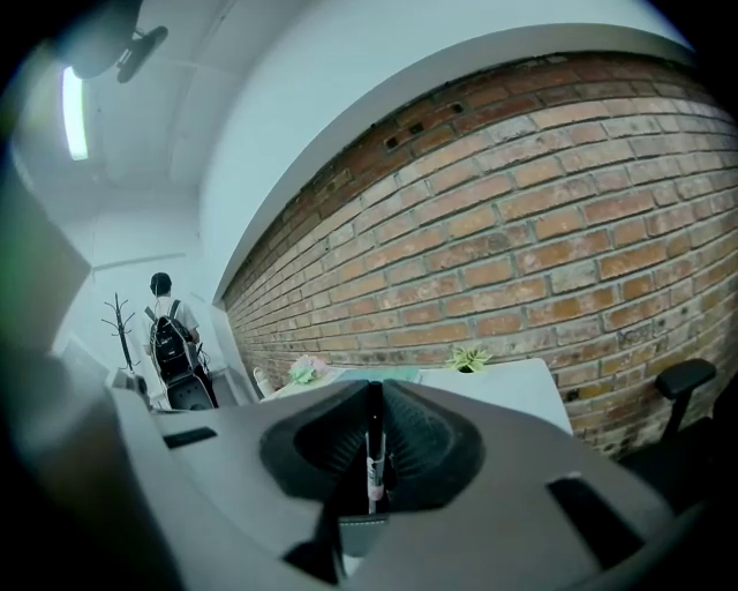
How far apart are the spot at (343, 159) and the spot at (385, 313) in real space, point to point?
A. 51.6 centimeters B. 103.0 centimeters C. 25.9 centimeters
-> A.
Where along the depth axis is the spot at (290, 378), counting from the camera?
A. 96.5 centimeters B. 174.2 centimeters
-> A.
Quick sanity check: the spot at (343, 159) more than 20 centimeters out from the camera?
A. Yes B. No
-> A.
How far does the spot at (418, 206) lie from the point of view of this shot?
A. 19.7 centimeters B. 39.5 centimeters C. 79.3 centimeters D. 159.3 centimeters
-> B.
